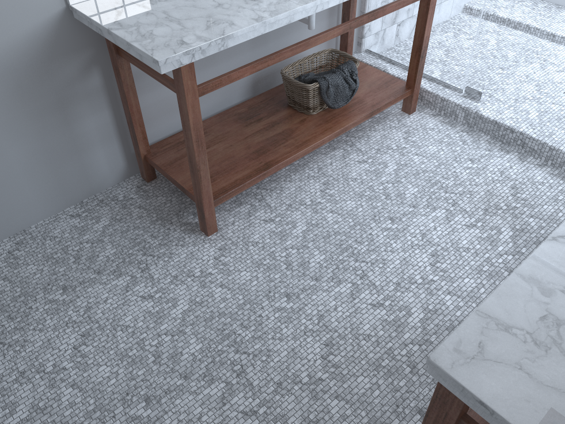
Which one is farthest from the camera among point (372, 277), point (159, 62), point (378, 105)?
point (378, 105)

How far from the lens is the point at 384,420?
5.35 feet

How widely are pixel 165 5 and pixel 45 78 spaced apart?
57cm

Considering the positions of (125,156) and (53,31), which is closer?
(53,31)

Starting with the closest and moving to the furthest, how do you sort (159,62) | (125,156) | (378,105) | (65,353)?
(159,62) < (65,353) < (125,156) < (378,105)

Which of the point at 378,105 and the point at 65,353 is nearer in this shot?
the point at 65,353

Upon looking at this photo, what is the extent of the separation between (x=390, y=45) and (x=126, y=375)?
469cm

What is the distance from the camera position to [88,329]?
189cm

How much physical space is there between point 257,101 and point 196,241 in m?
0.92

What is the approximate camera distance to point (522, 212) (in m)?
2.32

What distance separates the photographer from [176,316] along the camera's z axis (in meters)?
1.93

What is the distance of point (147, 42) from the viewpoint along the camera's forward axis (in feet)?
5.47

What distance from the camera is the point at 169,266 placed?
6.94 ft

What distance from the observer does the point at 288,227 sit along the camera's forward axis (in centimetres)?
227

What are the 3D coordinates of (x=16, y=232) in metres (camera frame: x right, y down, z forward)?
(-1.19, 0.09, 2.27)

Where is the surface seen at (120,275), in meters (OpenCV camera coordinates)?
(-0.66, 0.26, 2.08)

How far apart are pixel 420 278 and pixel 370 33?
4055 mm

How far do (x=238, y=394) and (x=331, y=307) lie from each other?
48 cm

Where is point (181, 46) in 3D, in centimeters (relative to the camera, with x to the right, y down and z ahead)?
(-33, -53, 165)

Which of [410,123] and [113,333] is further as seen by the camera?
[410,123]

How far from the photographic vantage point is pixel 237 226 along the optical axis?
2.28m

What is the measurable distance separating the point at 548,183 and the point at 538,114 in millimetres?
1873

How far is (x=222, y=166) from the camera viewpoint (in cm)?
233
